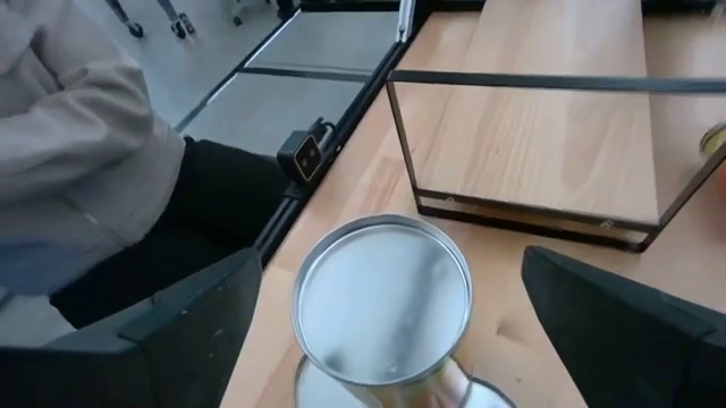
Describe the move, relative to the hand, that would put the fingertips at the silver lid @ <381, 306>.
Answer:
Go 4 mm left, 28 mm down and 17 mm forward.
Describe the move, relative to the hand, that would put the fingertips at the can @ <321, 391>.
Answer:
Go 40 mm left, 155 mm down and 93 mm forward.
